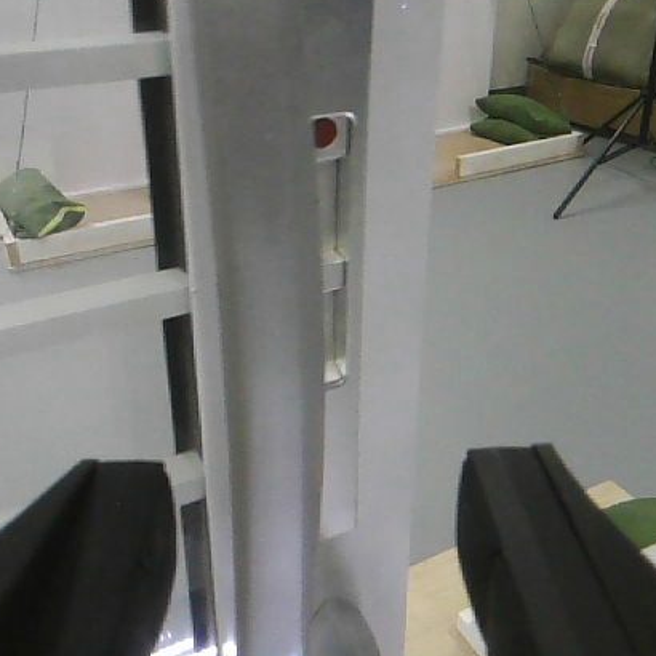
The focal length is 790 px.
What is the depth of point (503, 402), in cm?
181.8
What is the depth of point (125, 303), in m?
0.234
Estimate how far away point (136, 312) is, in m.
0.239
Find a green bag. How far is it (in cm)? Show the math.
Position in the image: (36, 208)
Edge pixels: (15, 233), (51, 186)
Size in the image = sqrt((51 - 15)**2 + (233 - 186)**2) = 59 px
Physical size ~ 1.7 cm
Depth = focal length * physical size / size in the image = 790 * 1.7 / 59 = 22.8 cm
